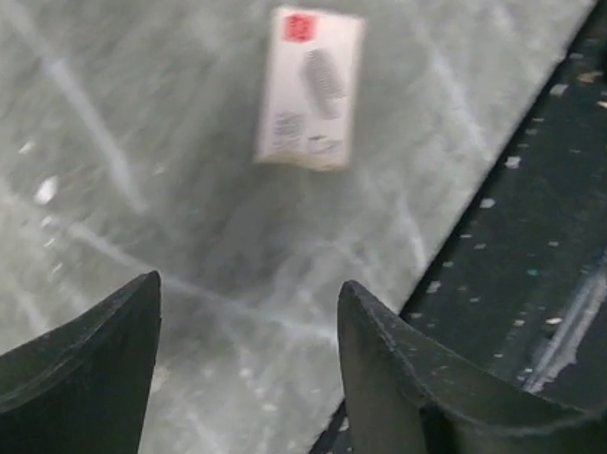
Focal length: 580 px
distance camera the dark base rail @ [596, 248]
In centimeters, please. 25.5
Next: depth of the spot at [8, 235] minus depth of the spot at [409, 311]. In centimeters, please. -4.8
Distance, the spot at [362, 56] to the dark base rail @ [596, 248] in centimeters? 13.3
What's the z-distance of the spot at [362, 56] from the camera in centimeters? 21.9
